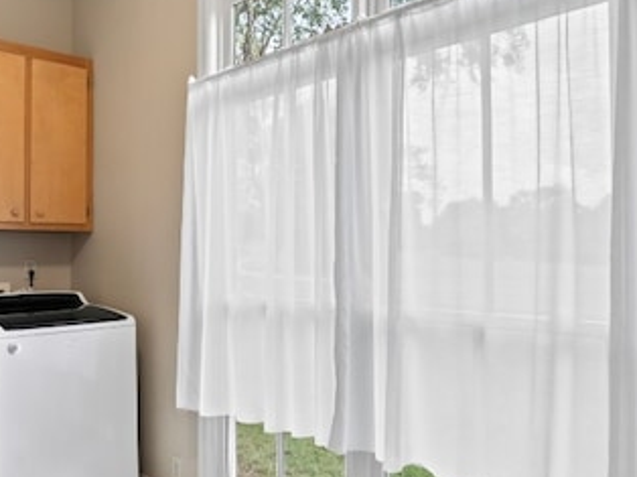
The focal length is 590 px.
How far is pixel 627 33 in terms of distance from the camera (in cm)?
144

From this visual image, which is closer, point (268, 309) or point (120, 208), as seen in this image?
point (268, 309)

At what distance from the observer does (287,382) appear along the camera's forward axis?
212cm

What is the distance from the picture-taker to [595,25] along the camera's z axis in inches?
59.4

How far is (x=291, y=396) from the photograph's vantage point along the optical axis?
211 centimetres

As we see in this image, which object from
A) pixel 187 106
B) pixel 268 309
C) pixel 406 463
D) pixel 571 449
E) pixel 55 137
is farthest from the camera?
pixel 55 137

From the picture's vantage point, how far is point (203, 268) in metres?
2.41

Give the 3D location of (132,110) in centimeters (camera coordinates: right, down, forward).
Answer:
(-96, -65, 298)

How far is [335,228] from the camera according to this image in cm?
197

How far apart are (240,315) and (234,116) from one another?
0.78 meters

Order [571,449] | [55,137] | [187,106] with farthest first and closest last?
[55,137] → [187,106] → [571,449]

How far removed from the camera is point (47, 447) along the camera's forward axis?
7.99 ft

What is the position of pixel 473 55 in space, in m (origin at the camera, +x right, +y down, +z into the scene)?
(0.40, -0.49, 1.68)

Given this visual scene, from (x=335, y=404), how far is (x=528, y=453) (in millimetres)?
610

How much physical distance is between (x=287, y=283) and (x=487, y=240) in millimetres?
760

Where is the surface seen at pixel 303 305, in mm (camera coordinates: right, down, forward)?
(-65, 239, 2095)

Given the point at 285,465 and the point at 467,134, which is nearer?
the point at 467,134

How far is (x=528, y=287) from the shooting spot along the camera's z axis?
1.57 m

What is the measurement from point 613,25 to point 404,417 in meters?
1.14

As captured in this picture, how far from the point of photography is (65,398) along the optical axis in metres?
2.50

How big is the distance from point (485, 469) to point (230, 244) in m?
1.20

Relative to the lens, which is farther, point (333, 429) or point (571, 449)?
point (333, 429)

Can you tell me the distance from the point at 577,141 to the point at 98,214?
8.13 feet
